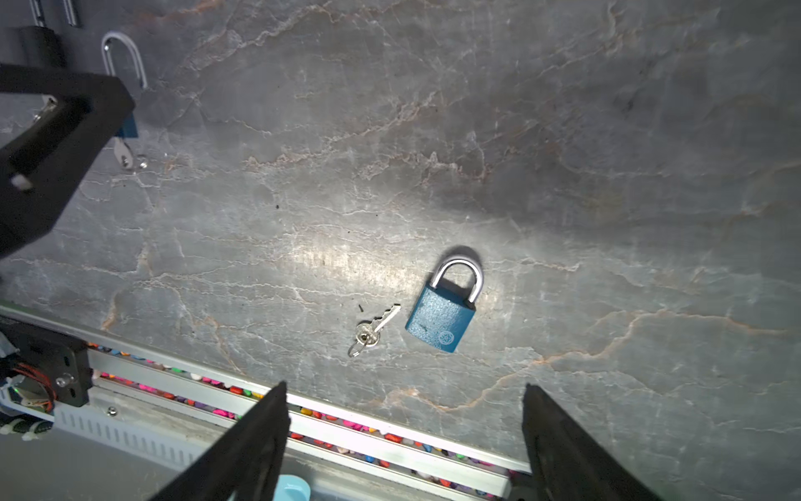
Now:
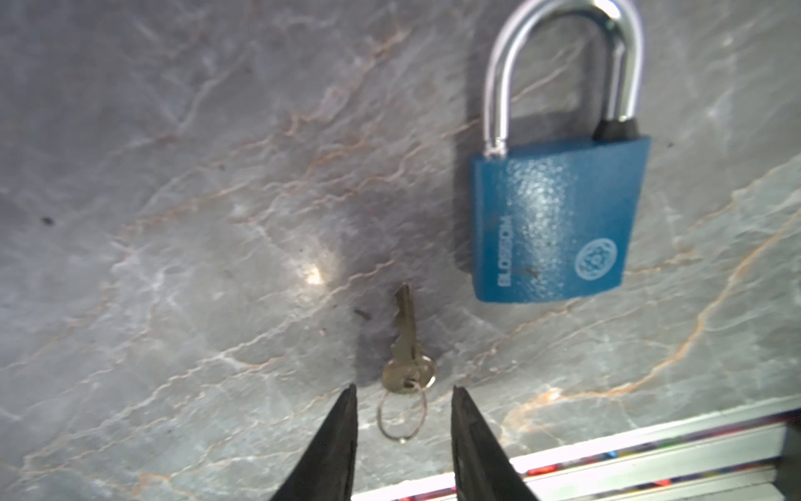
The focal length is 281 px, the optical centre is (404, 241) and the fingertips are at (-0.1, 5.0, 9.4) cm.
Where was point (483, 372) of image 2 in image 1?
[392, 363]
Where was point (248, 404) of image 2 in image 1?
[287, 315]
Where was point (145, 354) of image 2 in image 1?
[265, 268]
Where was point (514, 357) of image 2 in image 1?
[407, 363]
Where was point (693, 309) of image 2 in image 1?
[481, 386]
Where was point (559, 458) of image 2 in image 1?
[403, 433]
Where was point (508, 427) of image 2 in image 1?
[388, 398]
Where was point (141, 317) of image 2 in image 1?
[278, 254]
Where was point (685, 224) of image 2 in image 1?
[487, 349]
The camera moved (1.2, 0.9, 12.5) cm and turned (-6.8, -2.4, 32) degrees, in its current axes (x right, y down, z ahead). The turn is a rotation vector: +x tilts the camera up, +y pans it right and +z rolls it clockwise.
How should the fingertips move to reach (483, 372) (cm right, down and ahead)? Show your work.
Same point in image 1: (392, 363)
Lens distortion: small
With the camera's turn undone = (392, 363) rotated by (6.8, 2.4, -32) degrees = (459, 312)
Shift in y = 312 − 372 = -60 px
Pixels from centre = 312 − 241 = 71 px
Depth = (focal length × move down − pixels from centre × move ahead) / shift = (281 × 0.9 − 71 × 12.5) / (-60) = (252.9 − 887.5) / (-60) = -634.6 / (-60) = 10.6 cm
Right of the camera ≈ 3.0 cm
Down from the camera ≈ 4.6 cm
From the fingertips = (right, down, depth) − fingertips = (3.0, 4.6, 10.6) − (-0.1, 5.0, 9.4) = (3.1, -0.4, 1.2) cm
Between the fingers? maybe
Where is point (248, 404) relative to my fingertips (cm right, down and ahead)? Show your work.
Same point in image 1: (287, 315)
Lens distortion: small
With the camera's turn undone = (287, 315) rotated by (6.8, 2.4, -32) degrees = (349, 326)
Shift in x = 349 − 248 = 101 px
Pixels from centre = 349 − 404 = -55 px
Depth = (focal length × move right − pixels from centre × move ahead) / shift = (281 × 1.2 − (-55) × 12.5) / 101 = (337.2 − (-687.5)) / 101 = 1024.7 / 101 = 10.1 cm
Right of the camera ≈ -5.6 cm
Down from the camera ≈ 5.5 cm
From the fingertips = (right, down, depth) − fingertips = (-5.6, 5.5, 10.1) − (-0.1, 5.0, 9.4) = (-5.5, 0.5, 0.7) cm
Between the fingers? no
